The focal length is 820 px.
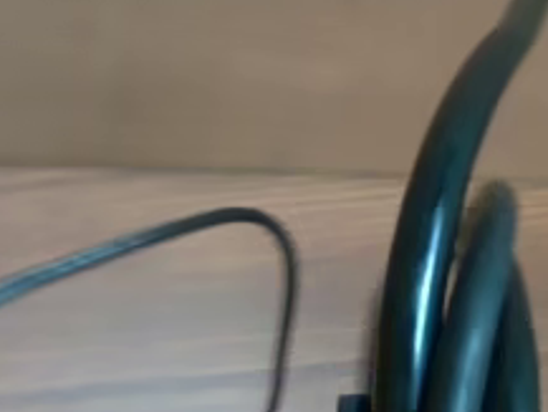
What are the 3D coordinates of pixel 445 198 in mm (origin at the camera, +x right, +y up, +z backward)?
(17, 1, -81)

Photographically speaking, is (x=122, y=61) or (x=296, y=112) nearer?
(x=122, y=61)

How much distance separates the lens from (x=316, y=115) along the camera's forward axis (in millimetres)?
607

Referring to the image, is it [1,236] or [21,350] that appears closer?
[21,350]

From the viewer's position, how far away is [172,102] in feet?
1.888

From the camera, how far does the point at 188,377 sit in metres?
0.548

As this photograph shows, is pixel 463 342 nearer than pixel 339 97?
Yes

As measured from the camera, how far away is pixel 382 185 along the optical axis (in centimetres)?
67.8

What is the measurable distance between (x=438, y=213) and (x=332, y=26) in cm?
47.2

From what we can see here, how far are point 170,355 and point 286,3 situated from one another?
0.772 ft

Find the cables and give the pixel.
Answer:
(455, 350)

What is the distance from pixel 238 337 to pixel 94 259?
0.109m

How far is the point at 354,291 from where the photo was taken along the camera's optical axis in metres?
0.615

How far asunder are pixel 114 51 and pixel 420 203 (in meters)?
0.473

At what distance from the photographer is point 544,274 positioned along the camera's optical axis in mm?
671

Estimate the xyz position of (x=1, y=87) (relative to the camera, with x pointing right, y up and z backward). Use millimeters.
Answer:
(-161, 70, -546)

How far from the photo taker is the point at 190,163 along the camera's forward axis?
24.91 inches

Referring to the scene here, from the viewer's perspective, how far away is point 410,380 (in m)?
0.073
